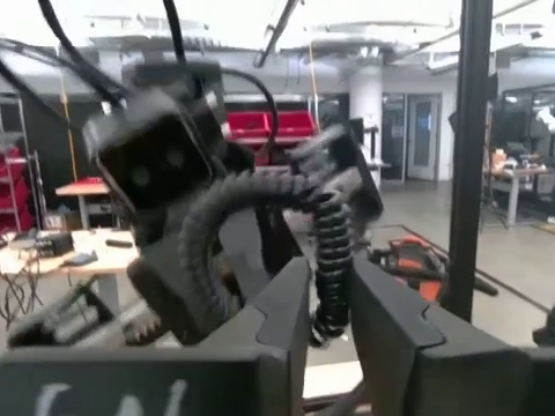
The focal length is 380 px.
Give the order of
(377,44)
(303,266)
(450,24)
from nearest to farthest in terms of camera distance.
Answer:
(303,266) < (450,24) < (377,44)

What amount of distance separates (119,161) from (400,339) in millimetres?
147

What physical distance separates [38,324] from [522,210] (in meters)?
6.120

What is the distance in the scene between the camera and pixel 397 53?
5.158 metres

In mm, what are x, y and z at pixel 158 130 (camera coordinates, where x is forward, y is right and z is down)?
(172, -53, -35)

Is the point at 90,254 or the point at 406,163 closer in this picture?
the point at 90,254

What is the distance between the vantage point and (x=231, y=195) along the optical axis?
0.352ft

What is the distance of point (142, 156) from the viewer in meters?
0.174

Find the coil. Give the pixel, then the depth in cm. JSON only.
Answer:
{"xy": [326, 288], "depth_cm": 10.2}

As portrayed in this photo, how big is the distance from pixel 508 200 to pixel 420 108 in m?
1.819

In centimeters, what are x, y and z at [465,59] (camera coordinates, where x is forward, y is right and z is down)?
(54.6, 28.2, -22.3)

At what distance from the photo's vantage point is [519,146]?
508.1 centimetres

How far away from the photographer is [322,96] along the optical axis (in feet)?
16.608

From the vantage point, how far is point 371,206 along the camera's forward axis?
0.692 ft

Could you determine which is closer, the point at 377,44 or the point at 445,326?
the point at 445,326

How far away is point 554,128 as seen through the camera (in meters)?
4.767

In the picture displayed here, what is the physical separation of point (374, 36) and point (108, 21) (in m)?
3.379

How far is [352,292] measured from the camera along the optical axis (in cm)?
9.7
